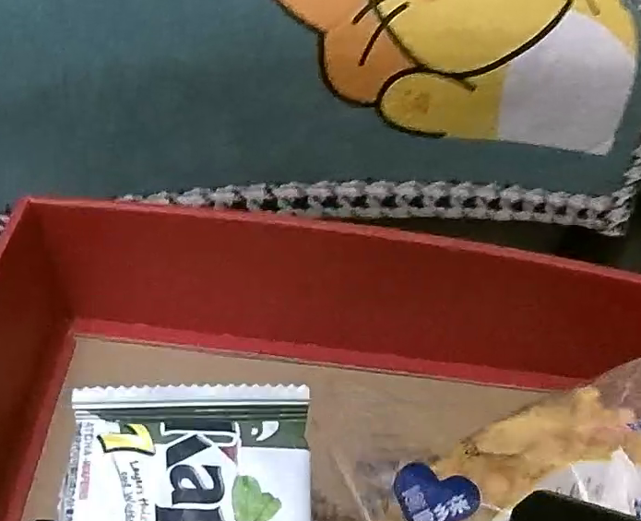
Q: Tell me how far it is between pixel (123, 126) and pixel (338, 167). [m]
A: 0.114 m
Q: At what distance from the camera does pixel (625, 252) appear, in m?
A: 0.519 m
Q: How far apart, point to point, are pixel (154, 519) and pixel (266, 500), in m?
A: 0.024 m
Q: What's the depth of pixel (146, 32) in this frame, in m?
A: 0.294 m
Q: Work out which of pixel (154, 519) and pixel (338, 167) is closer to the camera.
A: Pixel (154, 519)
